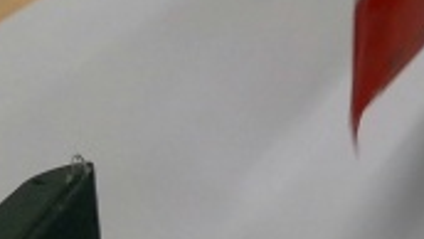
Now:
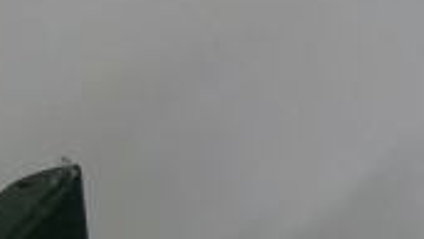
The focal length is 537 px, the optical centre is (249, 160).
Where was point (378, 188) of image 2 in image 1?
out of view
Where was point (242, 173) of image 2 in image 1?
out of view
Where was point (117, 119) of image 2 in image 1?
out of view
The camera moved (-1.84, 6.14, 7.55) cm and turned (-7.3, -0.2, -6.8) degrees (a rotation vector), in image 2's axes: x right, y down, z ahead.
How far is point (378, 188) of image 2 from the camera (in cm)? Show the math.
In image 1: out of view, so can't triangulate
Estimated depth ≈ 14.7 cm
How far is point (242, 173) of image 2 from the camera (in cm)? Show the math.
In image 1: out of view, so can't triangulate
Estimated depth ≈ 15.2 cm
